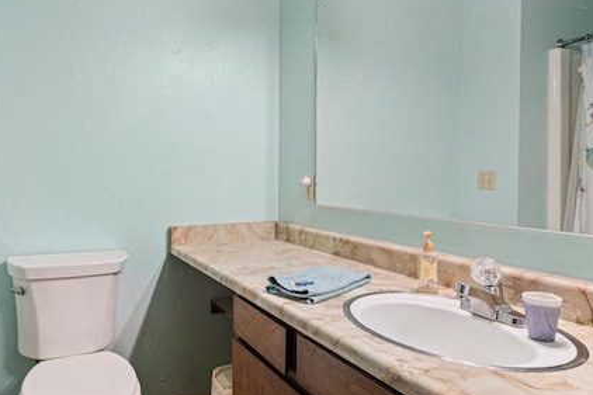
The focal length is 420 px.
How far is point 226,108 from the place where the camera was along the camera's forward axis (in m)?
2.06

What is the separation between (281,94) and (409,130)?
2.69 feet

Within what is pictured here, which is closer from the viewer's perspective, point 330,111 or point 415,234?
point 415,234

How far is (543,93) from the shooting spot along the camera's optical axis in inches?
46.4

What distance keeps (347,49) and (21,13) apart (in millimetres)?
1370

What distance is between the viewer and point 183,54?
1.93m

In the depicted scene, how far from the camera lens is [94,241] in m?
1.74

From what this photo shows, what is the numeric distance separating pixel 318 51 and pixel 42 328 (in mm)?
1649

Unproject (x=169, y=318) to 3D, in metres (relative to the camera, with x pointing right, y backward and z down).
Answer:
(-0.62, -1.95, 0.58)

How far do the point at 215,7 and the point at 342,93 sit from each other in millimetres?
773

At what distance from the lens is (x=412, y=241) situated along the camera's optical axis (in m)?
1.53

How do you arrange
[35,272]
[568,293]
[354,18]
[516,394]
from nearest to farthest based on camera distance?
1. [516,394]
2. [568,293]
3. [35,272]
4. [354,18]

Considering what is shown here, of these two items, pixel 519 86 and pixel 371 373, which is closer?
pixel 371 373

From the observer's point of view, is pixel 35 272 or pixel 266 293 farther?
pixel 35 272

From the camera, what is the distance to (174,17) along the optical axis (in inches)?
75.1

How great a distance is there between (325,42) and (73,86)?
113 centimetres

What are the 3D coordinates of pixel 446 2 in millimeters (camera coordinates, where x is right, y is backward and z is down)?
(483, -1457, -645)

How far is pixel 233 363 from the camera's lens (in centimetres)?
137

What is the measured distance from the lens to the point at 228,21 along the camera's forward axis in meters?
2.06

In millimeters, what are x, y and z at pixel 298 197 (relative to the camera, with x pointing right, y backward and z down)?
(0, -2097, 0)

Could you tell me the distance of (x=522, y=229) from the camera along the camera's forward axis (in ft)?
4.00

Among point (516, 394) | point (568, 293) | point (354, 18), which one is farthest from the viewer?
point (354, 18)

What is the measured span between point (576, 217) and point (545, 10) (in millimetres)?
538
